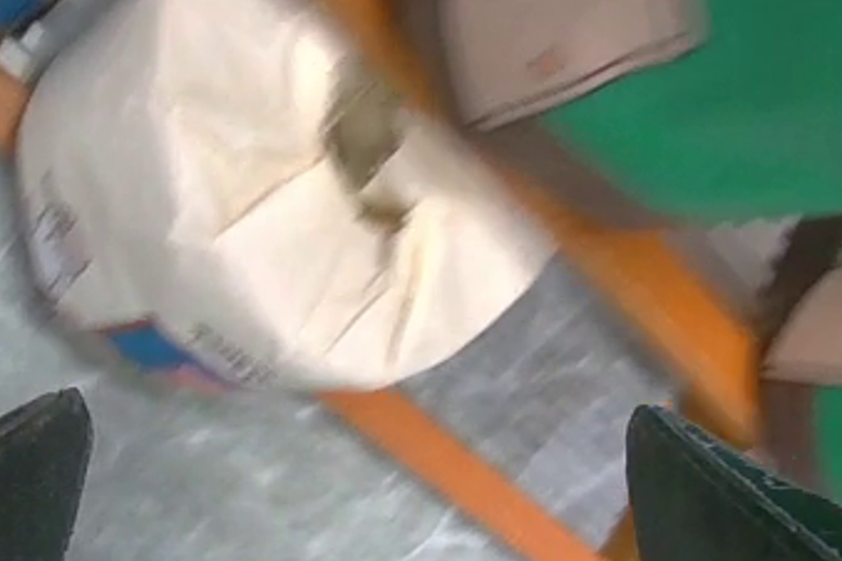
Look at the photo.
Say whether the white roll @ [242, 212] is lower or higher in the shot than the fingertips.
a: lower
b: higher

b

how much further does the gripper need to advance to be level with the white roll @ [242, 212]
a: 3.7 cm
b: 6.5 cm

b

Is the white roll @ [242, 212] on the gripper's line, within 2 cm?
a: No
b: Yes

a

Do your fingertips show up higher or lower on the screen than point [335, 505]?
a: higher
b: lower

a

